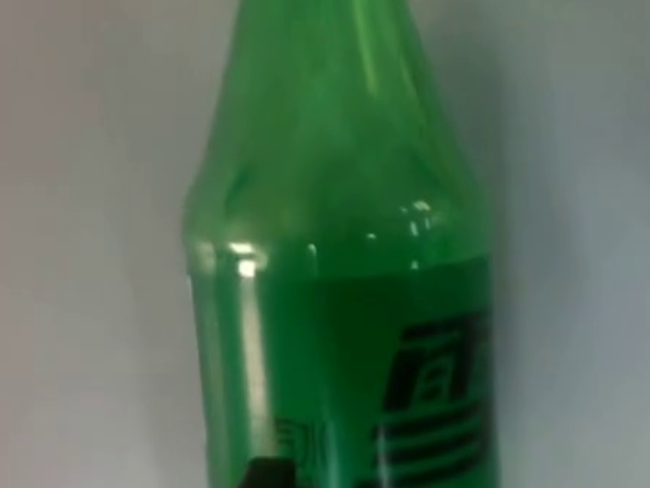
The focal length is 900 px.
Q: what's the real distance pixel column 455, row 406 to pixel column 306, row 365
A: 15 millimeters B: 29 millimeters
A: B
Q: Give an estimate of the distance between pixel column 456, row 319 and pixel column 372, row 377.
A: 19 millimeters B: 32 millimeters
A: A
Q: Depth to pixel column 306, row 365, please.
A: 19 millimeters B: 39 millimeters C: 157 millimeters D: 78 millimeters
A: C
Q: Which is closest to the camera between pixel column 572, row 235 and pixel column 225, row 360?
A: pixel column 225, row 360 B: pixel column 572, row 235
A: A
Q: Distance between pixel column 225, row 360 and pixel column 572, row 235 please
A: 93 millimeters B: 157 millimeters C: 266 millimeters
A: A
